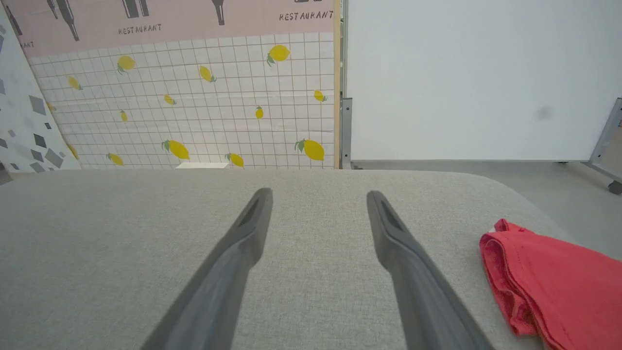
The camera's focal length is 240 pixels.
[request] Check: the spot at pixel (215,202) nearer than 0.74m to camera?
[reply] Yes.
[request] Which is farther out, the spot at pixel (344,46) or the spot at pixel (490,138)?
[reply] The spot at pixel (490,138).
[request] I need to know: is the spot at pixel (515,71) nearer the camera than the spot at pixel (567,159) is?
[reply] Yes.
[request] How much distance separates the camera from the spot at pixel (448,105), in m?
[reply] Approximately 1.001m.
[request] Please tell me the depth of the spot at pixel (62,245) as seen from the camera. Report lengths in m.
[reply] Approximately 0.286m.
